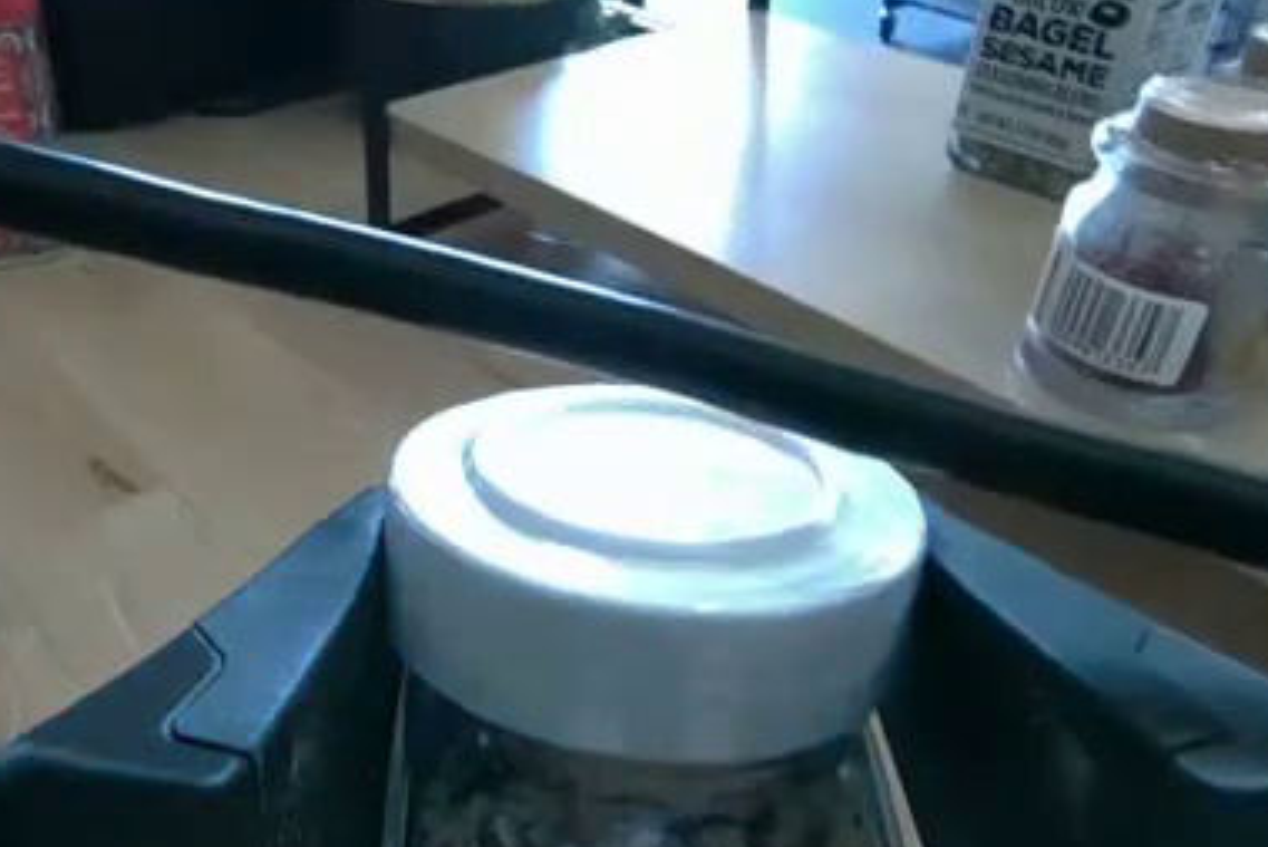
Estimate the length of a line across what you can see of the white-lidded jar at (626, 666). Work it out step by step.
True size: about 3.5 cm
Endpoints: (405, 665), (883, 669)
Apparent size = sqrt((883 - 405)^2 + (669 - 665)^2) = 478 px
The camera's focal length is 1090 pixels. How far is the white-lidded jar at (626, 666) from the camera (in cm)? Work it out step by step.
Depth = focal length * true size / apparent size = 1090 * 3.5 / 478 = 8.0 cm
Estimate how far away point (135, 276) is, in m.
0.329
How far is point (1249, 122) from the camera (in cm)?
18.7
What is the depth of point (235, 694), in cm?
6.5
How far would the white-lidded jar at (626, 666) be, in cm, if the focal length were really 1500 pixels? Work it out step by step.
Depth = focal length * true size / apparent size = 1500 * 3.5 / 478 = 11.0 cm
